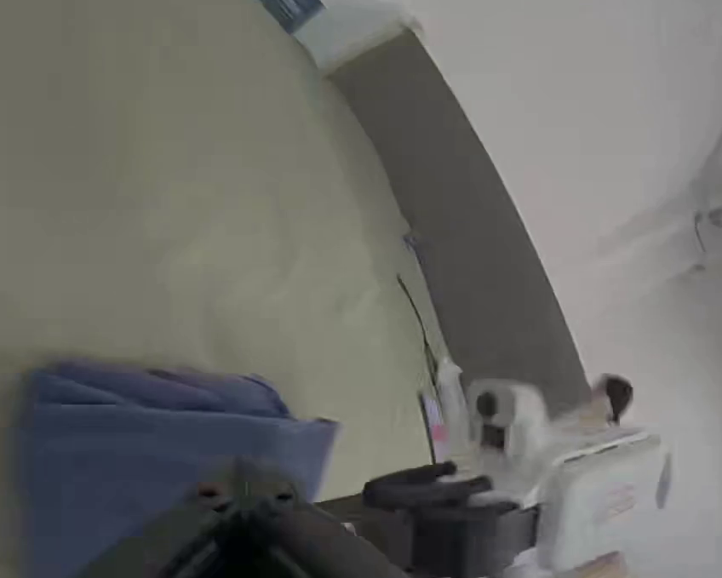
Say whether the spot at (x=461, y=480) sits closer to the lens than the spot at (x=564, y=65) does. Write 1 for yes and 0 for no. 1
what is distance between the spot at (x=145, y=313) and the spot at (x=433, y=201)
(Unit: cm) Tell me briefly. Estimated: 100.0 cm.
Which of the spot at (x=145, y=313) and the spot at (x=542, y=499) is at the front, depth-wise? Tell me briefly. Closer: the spot at (x=542, y=499)
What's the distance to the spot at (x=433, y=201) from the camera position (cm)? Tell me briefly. I'd say 119.5 cm.
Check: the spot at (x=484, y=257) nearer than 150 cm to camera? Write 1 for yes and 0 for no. 1
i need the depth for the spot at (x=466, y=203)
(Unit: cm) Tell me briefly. Its depth is about 116.9 cm.
